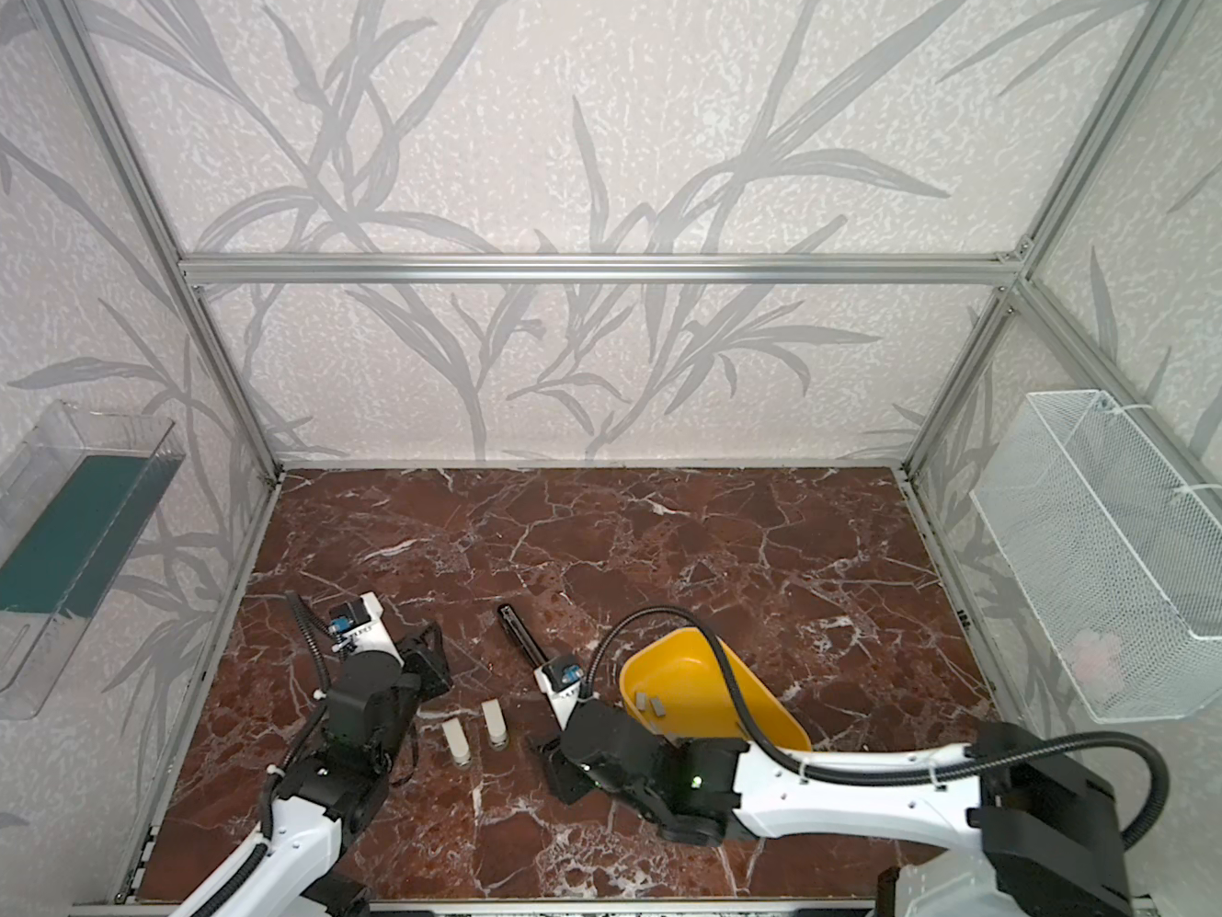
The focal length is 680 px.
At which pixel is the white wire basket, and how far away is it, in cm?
(1134, 624), 78.2 cm
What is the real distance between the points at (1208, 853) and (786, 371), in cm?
79.9
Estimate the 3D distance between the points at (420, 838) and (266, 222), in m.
0.841
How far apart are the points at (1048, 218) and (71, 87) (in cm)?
121.3
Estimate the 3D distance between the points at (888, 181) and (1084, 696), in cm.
67.7
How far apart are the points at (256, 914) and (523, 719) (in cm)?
45.9
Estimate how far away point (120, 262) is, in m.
0.870
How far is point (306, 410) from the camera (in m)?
1.180
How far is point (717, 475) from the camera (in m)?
1.229
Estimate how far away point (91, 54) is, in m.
0.763
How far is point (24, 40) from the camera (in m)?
0.711
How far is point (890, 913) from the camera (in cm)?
65.3
